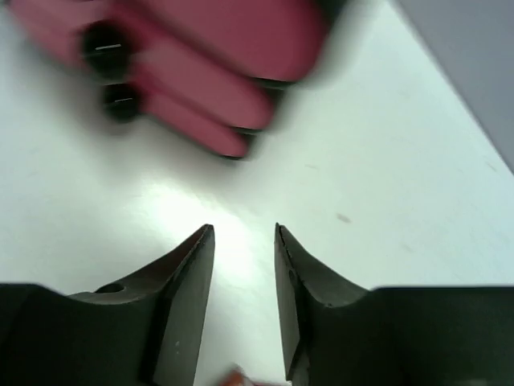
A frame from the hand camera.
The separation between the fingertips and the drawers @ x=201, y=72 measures 0.09 m.
